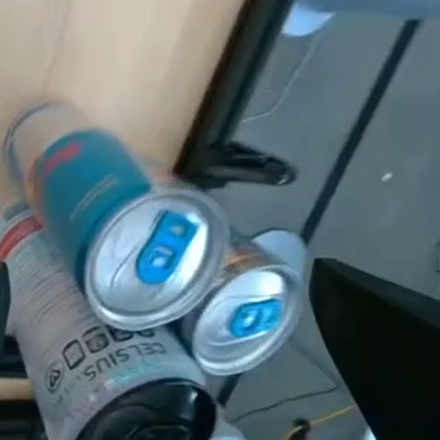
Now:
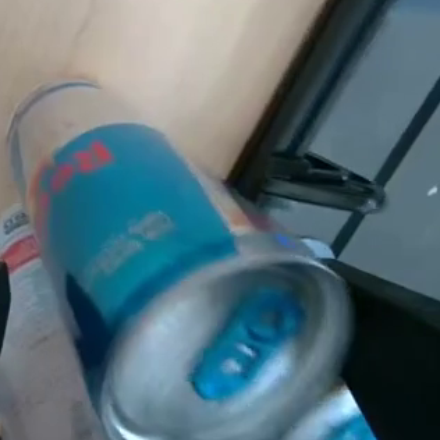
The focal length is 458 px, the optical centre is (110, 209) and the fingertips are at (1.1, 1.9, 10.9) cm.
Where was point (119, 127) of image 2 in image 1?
[83, 130]
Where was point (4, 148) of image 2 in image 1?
[1, 156]
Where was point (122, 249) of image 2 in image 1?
[90, 199]
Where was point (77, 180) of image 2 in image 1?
[59, 167]
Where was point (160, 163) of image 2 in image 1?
[109, 149]
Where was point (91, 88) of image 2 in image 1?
[63, 105]
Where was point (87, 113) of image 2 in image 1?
[61, 124]
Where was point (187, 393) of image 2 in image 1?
[136, 281]
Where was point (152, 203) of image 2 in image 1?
[105, 172]
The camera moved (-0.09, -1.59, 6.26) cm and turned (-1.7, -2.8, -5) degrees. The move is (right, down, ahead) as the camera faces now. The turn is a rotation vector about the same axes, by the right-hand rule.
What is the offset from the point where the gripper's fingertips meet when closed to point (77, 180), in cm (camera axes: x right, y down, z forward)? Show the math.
Match in image 1: (59, 167)
Lens distortion: small
Without the rotation = (59, 167) rotated by (1.7, 2.8, 5) degrees = (86, 150)
Disparity in y = 150 − 180 = -30 px
Pixels from centre = 150 − 209 = -59 px
Depth = (focal length × move down − pixels from centre × move ahead) / disparity = (458 × (-1.59) − (-59) × 6.26) / (-30) = (-728.22 − (-369.34)) / (-30) = -358.88 / (-30) = 12.0 cm
Right of the camera = (x − centre x) × depth / focal length = (77 − 110) × 12.0 / 458 = -0.9 cm
Down from the camera = (y − centre y) × depth / focal length = (180 − 209) × 12.0 / 458 = -0.8 cm
Offset = (right, down, depth) − fingertips = (-0.9, -0.8, 12.0) − (1.1, 1.9, 10.9) = (-2.0, -2.7, 1.1) cm
If I closed now, would that point be between the fingertips? no
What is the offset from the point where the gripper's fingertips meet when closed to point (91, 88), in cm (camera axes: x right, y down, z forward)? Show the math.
Match in image 1: (63, 105)
Lens distortion: small
Without the rotation = (63, 105) rotated by (1.7, 2.8, 5) degrees = (95, 88)
Disparity in x = 95 − 91 = 4 px, too small to triangulate
Estimated depth ≈ 17.9 cm
Right of the camera = (x − centre x) × depth / focal length = (91 − 110) × 17.9 / 458 = -0.7 cm
Down from the camera = (y − centre y) × depth / focal length = (88 − 209) × 17.9 / 458 = -4.7 cm
Offset = (right, down, depth) − fingertips = (-0.7, -4.7, 17.9) − (1.1, 1.9, 10.9) = (-1.8, -6.6, 7.0) cm
If I closed now, would that point be between the fingertips? no
